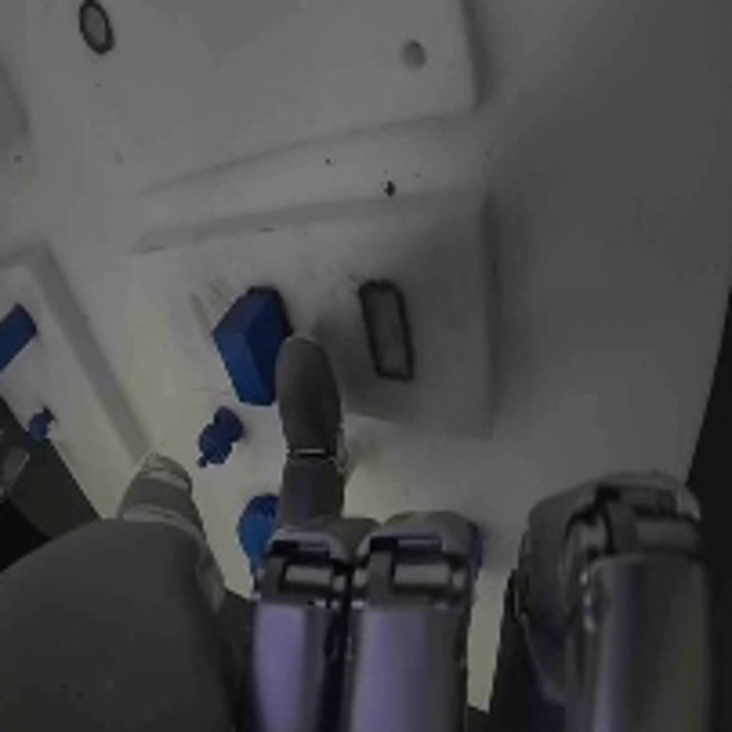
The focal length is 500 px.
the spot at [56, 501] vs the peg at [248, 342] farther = spot at [56, 501]
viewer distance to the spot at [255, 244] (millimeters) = 130
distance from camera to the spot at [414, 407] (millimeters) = 137
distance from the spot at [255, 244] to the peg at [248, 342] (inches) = 0.9
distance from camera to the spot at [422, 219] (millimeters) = 107
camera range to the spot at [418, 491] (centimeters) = 16.9
